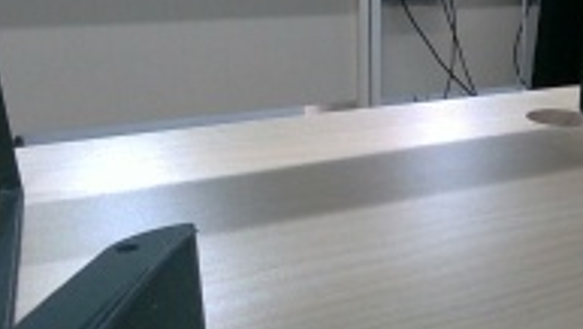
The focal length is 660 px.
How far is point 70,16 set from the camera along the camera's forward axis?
1.334 meters

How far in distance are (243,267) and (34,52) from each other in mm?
1180

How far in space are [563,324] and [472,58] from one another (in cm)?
142.9

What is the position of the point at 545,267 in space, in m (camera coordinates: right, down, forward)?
(0.105, 0.042, 0.258)

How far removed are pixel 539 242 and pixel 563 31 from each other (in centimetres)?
117.2

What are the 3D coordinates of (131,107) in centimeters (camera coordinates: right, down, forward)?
(-31.5, -11.3, 142.0)

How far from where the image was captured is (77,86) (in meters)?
1.380

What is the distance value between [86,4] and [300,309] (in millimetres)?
1202

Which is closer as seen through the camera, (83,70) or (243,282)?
(243,282)

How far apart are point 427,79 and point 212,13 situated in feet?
1.694

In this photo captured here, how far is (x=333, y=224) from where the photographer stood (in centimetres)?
31.0

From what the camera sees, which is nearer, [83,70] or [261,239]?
[261,239]

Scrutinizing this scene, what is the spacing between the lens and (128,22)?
1361 mm

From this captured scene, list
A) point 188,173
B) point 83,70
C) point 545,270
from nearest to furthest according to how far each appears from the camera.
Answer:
point 545,270, point 188,173, point 83,70

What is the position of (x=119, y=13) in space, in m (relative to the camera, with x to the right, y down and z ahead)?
(-0.318, -0.285, 1.352)

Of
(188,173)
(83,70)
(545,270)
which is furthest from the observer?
(83,70)

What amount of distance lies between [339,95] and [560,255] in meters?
1.272

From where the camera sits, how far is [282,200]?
343mm

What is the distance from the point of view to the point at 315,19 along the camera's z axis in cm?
144.8

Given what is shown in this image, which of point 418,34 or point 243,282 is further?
point 418,34

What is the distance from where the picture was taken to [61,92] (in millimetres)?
1378

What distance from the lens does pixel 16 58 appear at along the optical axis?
4.389 ft

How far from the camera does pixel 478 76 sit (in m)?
1.592
